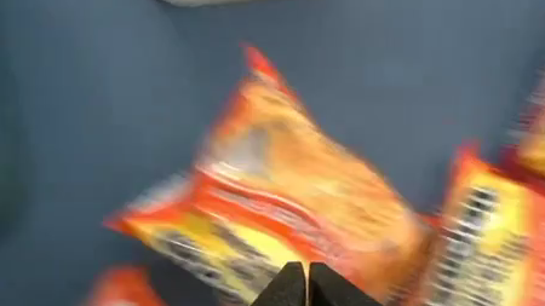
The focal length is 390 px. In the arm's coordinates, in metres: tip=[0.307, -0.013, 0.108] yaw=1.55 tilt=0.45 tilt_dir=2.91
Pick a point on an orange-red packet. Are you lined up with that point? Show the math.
Orange-red packet: pixel (268, 219)
Where the gripper would land: (269, 262)
Offset right in the picture: about -0.005 m
Offset up in the picture: about 0.022 m
Picture right, in the arm's axes = (cos(yaw), sin(yaw)) = (cos(1.55), sin(1.55)) = (0.021, 1.000)
Picture up, in the arm's axes = (-sin(yaw), cos(yaw)) = (-1.000, 0.021)
Move = offset right * picture right + offset up * picture up = -0.005 * (0.021, 1.000) + 0.022 * (-1.000, 0.021) = (-0.022, -0.005) m
Goal = tip + move = (0.307, -0.013) + (-0.022, -0.005) = (0.285, -0.018) m
Distance to move = sqrt((-0.022)^2 + (-0.005)^2) = 0.023 m
Lined up (within 0.02 m)? 0.023 >= 0.02, so no
